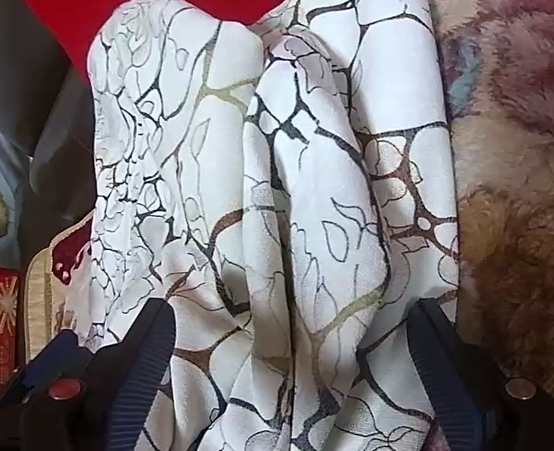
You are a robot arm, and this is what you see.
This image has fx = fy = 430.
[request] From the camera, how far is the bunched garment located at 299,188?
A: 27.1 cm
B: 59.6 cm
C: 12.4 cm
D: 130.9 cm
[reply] C
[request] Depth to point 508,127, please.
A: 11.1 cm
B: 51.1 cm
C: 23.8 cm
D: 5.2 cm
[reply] A
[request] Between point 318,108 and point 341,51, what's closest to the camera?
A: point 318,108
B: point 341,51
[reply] A
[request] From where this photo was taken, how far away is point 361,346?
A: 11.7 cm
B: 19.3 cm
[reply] A
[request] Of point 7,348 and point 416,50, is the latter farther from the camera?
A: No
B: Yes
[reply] A
